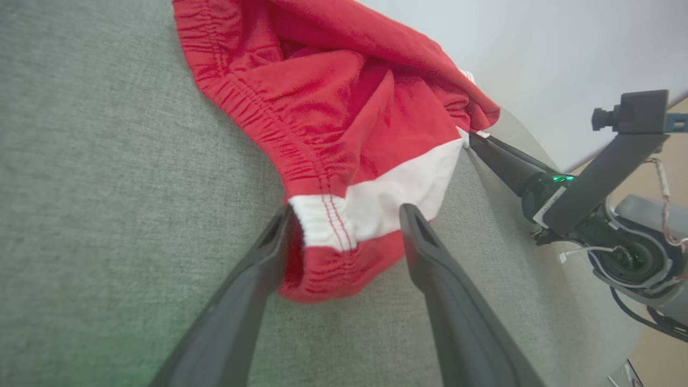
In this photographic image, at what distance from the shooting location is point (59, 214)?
8.0 cm

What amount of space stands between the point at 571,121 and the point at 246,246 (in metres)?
1.199

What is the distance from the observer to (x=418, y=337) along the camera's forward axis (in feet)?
0.429

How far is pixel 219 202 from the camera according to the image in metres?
0.109

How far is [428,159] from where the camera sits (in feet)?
0.503

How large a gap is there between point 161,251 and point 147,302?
18 millimetres

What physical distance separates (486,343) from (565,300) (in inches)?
9.70

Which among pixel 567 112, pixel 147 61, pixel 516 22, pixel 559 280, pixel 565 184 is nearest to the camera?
pixel 147 61

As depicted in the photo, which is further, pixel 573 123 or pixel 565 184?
pixel 573 123

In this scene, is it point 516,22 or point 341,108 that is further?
point 516,22

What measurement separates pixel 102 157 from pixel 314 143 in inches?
3.24

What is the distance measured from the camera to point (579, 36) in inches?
25.27

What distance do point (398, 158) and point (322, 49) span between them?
8.0 centimetres

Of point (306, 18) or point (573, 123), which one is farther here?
point (573, 123)

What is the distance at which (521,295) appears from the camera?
195 mm

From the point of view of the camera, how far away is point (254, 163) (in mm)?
126

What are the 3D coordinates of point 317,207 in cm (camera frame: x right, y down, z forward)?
(-1.1, 0.1, 10.5)

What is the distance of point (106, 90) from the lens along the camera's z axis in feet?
0.344

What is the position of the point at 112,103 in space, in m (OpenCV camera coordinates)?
(-0.096, -0.043, 0.104)

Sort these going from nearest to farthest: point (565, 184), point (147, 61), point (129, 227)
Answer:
1. point (129, 227)
2. point (147, 61)
3. point (565, 184)

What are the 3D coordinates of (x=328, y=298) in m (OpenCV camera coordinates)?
(-0.007, 0.038, 0.107)

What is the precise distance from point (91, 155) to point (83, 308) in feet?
0.179

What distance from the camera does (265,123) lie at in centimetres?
12.3
